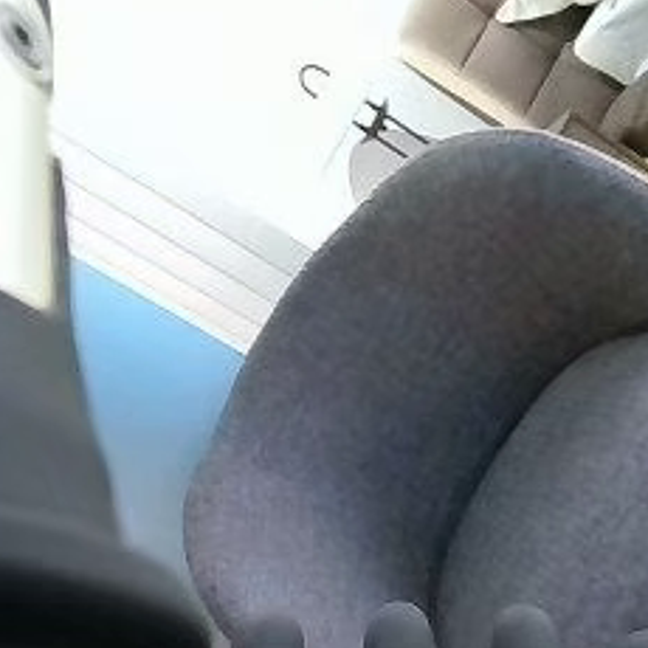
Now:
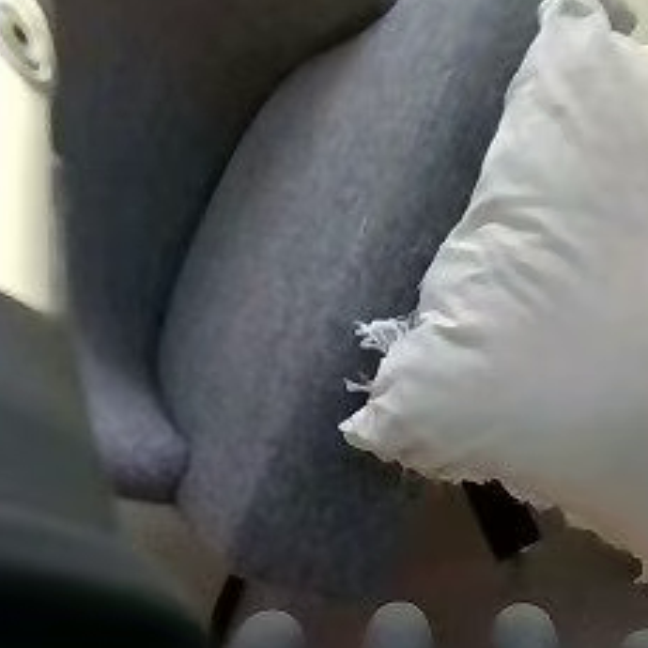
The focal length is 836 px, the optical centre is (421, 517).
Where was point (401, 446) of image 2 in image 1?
out of view
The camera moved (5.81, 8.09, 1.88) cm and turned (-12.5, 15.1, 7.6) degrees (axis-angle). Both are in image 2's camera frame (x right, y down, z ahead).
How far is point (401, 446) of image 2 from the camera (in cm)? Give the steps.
Same point in image 1: out of view, so can't triangulate
Depth by eye ≈ 69.8 cm
